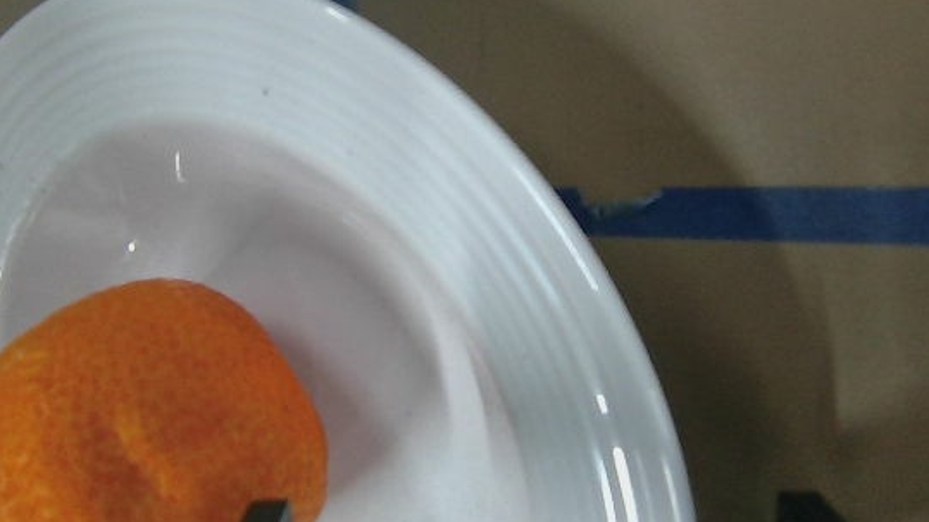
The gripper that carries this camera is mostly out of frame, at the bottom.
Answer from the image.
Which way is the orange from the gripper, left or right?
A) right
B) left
B)
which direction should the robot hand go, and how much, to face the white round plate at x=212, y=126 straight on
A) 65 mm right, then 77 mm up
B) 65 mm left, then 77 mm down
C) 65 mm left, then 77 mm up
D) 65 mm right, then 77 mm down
C)
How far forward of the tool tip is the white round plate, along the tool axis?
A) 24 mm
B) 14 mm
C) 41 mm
B)
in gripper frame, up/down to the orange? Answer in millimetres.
19 mm up
